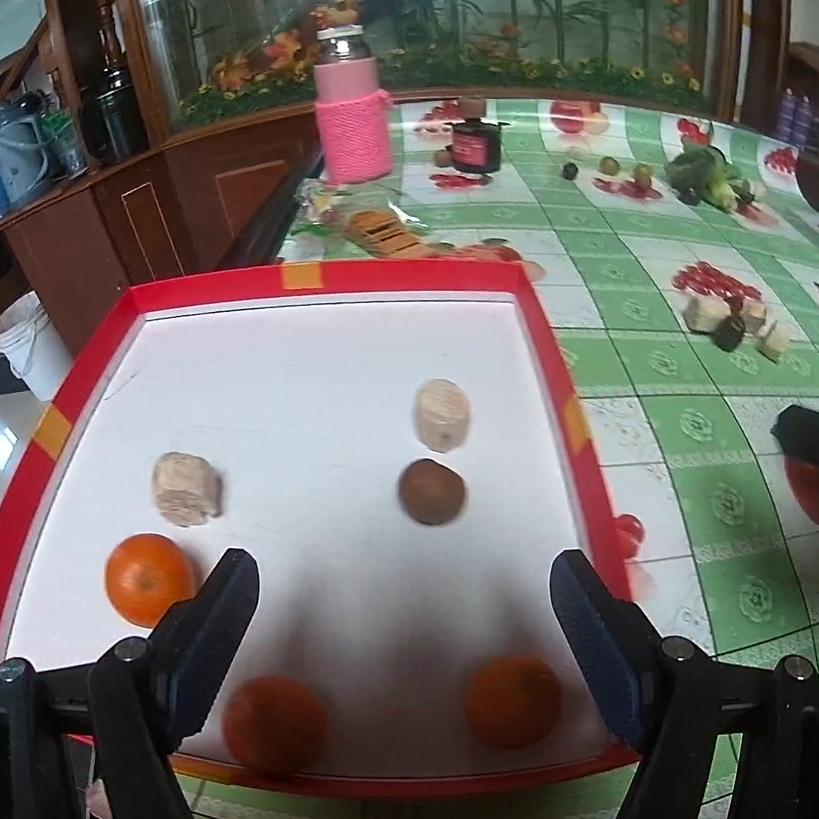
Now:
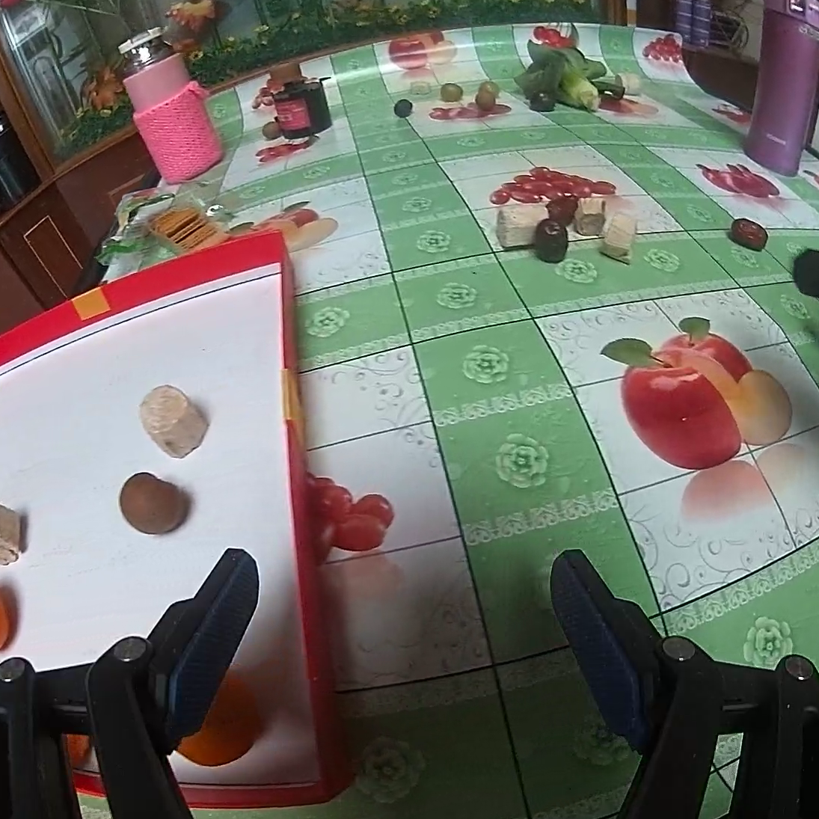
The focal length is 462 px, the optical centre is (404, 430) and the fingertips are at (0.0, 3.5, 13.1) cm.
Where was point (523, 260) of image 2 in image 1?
[706, 344]
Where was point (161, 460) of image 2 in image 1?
[415, 450]
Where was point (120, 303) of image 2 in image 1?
[335, 284]
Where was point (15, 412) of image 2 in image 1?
[185, 362]
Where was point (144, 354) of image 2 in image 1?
[370, 342]
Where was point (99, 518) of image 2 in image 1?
[339, 495]
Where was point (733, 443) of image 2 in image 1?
out of view
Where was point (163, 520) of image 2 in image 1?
[444, 511]
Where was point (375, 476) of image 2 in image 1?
[628, 499]
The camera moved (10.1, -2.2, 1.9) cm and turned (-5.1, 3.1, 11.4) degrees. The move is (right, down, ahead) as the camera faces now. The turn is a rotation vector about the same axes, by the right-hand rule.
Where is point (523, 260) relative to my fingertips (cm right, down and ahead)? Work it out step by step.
Match in image 1: (706, 344)
Lens distortion: too large to triangulate
Depth ≈ 23.6 cm
Right of the camera ≈ 6.6 cm
Down from the camera ≈ -9.4 cm
From the fingertips = (right, down, depth) − fingertips = (6.6, -9.4, 23.6) − (0.0, 3.5, 13.1) = (6.6, -12.9, 10.5) cm
Is that point where the fingertips would close? no
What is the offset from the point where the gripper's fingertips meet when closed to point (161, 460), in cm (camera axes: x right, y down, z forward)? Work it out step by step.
Match in image 1: (415, 450)
Lens distortion: too large to triangulate
Depth ≈ 18.4 cm
Right of the camera ≈ -10.8 cm
Down from the camera ≈ 1.3 cm
From the fingertips = (right, down, depth) − fingertips = (-10.8, 1.3, 18.4) − (0.0, 3.5, 13.1) = (-10.8, -2.2, 5.3) cm
Is that point where the fingertips would close? no
